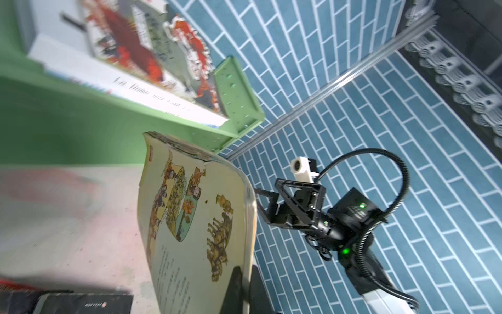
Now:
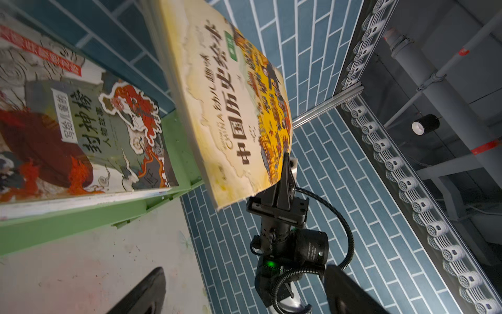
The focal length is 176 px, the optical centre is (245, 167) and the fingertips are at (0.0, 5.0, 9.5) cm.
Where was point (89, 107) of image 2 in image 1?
[157, 28]
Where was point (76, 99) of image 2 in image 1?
[148, 19]
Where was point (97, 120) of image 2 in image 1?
[163, 40]
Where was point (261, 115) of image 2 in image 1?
out of view
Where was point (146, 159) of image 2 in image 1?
[201, 86]
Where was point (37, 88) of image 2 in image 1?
[123, 1]
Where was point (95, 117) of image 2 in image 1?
[162, 38]
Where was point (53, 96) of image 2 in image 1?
[132, 11]
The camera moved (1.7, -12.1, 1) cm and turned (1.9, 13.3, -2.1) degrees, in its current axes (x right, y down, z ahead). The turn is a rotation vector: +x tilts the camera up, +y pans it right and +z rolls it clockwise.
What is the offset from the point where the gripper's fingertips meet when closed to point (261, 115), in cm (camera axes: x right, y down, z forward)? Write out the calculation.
In image 1: out of view, so can't triangulate
Depth by eye ≈ 19.9 cm
Right of the camera ≈ 1.8 cm
Down from the camera ≈ -5.6 cm
From the fingertips = (right, down, depth) − fingertips = (1.8, -5.6, 19.9) − (0.0, 5.0, 9.5) = (1.8, -10.6, 10.4) cm
Would the fingertips close on that exact spot? no
